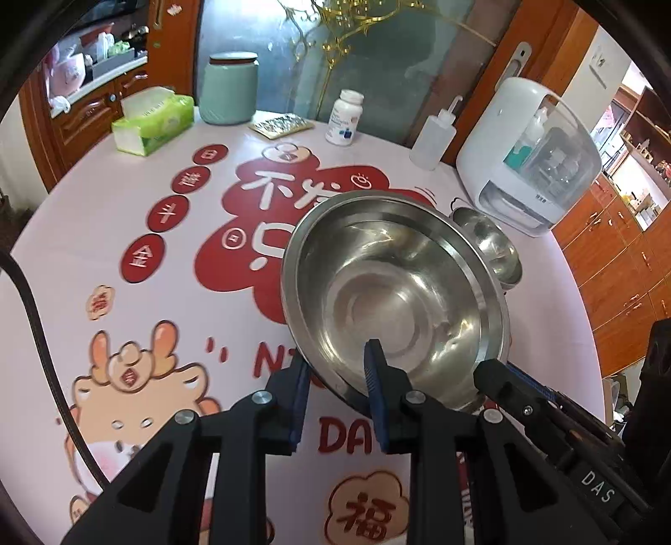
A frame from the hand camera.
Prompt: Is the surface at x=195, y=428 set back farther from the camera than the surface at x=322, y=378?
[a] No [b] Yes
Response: a

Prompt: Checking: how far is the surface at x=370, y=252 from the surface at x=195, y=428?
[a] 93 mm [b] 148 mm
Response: b

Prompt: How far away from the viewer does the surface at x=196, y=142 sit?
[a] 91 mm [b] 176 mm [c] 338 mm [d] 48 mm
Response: c

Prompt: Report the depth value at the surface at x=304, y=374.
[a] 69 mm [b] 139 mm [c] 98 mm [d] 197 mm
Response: c

